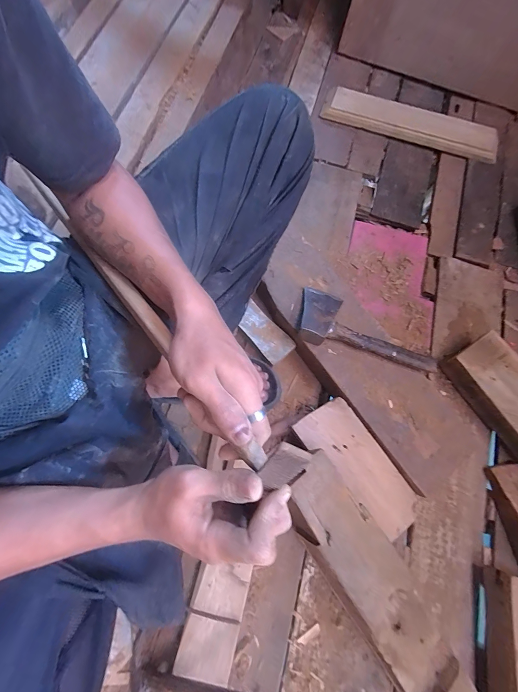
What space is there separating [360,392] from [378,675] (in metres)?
0.453

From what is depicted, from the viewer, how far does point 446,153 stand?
2.629ft

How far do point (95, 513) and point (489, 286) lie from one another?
0.838 meters

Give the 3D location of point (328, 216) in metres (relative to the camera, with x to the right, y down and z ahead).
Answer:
(0.173, -0.324, 0.762)

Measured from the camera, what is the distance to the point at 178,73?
0.724 metres

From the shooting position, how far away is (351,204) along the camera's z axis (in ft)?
2.549

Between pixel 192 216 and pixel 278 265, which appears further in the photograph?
pixel 278 265

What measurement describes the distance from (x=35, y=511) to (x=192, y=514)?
0.141 metres

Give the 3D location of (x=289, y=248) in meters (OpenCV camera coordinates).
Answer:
(0.063, -0.202, 0.632)

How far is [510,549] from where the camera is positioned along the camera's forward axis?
0.548 m

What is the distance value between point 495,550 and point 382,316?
1.596 feet

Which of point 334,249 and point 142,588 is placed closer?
point 142,588

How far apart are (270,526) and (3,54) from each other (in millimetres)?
360

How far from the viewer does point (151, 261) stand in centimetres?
29.7

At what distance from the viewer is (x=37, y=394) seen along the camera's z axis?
0.295 metres

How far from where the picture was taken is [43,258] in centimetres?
25.3

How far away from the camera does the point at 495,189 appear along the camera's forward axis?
742 mm

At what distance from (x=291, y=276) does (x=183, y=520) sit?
0.487 meters

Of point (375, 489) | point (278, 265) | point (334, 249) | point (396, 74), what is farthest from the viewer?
point (396, 74)

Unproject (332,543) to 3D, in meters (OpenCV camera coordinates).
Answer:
(0.102, 0.274, 0.424)

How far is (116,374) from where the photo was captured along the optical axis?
332 mm

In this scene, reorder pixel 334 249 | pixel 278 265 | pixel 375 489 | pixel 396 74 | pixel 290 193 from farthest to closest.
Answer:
pixel 396 74
pixel 334 249
pixel 278 265
pixel 375 489
pixel 290 193

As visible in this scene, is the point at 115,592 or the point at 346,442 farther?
the point at 346,442
